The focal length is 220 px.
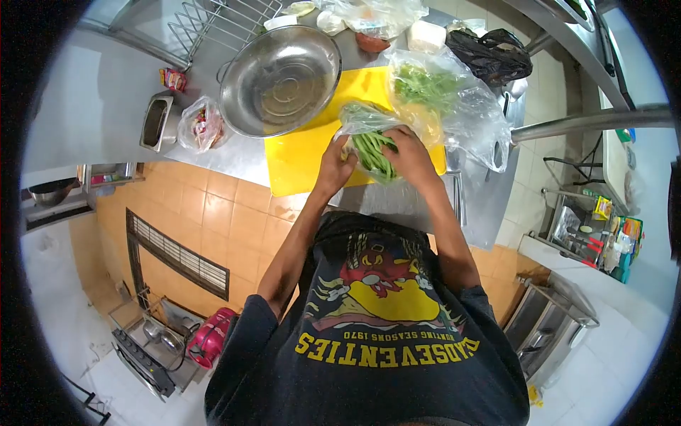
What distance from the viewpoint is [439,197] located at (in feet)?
1.18

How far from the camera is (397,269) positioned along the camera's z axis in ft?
1.20

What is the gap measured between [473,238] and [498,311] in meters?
1.54

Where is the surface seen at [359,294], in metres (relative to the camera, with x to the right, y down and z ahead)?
(0.009, 0.116, 0.292)

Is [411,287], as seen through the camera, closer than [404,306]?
No

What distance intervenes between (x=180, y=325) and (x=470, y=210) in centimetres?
284.7

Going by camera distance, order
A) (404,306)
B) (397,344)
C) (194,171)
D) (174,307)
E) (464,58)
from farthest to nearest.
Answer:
(174,307) > (194,171) > (464,58) > (404,306) > (397,344)

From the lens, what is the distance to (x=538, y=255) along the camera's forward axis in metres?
1.14

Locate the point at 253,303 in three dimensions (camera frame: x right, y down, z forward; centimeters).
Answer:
(-15.2, 13.8, 28.7)

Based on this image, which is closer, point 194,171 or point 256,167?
point 256,167

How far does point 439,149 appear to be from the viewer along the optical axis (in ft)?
1.60

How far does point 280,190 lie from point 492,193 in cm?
56.3

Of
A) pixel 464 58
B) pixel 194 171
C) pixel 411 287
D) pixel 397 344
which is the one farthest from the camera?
pixel 194 171

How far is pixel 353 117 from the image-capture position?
16.43 inches

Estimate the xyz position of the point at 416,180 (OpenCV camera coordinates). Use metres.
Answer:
(0.110, -0.056, 0.367)

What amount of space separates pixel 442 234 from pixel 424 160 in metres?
0.14

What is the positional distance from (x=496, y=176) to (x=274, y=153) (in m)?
0.59

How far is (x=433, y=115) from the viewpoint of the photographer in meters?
0.39

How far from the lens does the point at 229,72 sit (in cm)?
40.4

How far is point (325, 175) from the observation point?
40.5cm

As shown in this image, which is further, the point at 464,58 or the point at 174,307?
the point at 174,307

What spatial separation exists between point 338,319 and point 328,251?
18.6 cm

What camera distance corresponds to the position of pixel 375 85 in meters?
0.47
